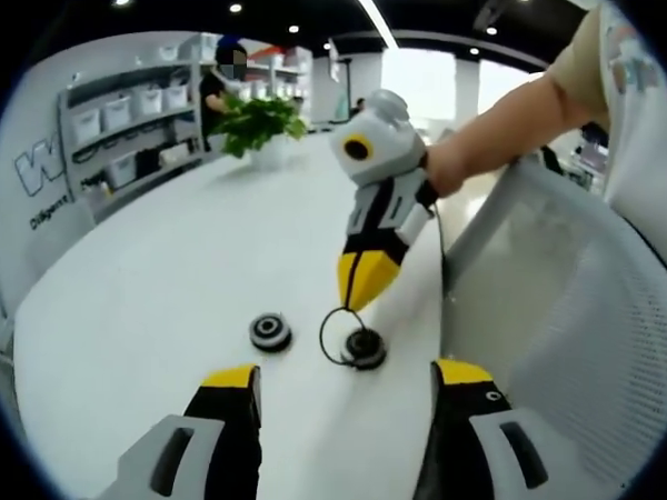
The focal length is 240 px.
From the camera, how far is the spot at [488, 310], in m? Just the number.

0.235

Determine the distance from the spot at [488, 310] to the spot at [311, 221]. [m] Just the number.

0.332

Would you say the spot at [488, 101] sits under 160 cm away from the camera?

nope

